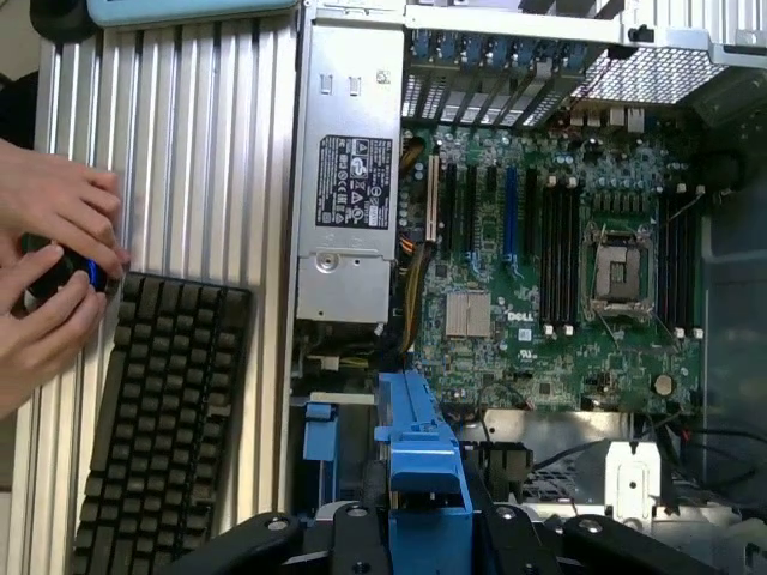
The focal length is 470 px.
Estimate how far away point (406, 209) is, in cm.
47.5
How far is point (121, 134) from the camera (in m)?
0.491
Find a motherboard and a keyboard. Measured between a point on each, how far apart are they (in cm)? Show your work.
Motherboard: at (560, 306), depth ~ 47.8 cm
Keyboard: at (176, 359), depth ~ 44.5 cm
Offset across the image ~ 37.9 cm
Depth offset = 47.8 - 44.5 = 3.3 cm
Total distance = sqrt(offset across the image**2 + depth offset**2) = sqrt(37.9**2 + 3.3**2) = 38.0 cm
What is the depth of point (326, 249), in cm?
32.5
